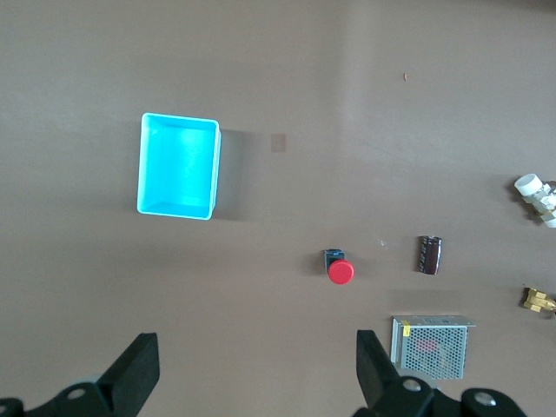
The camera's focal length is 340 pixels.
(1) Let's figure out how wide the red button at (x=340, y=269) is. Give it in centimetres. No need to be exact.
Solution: Roughly 4cm.
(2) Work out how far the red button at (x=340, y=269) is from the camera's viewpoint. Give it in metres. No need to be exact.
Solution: Roughly 0.50m from the viewpoint.
